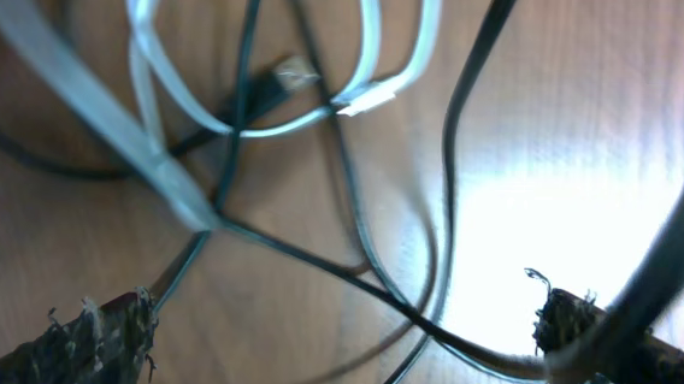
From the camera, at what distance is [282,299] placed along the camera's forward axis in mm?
192

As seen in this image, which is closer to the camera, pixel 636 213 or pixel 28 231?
pixel 28 231

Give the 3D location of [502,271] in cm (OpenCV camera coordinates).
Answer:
(8.1, 4.0, 19.8)

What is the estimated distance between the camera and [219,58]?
17.2cm

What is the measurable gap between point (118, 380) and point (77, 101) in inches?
5.40

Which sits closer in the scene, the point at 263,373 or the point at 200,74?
the point at 200,74

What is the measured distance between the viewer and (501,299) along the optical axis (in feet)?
0.66

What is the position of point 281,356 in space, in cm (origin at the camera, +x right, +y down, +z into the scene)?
(-3.1, 8.3, 19.6)

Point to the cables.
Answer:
[235, 130]

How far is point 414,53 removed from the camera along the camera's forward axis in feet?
0.59

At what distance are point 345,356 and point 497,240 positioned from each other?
3.83 inches

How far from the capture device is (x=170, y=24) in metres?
0.17

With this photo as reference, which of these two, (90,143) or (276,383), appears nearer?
(90,143)

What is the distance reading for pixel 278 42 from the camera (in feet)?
0.57

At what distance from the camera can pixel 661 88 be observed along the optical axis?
0.19 metres

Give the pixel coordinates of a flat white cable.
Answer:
[167, 176]

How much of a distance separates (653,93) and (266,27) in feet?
0.61

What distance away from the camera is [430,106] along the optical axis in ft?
0.60

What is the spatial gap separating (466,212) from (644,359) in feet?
0.42
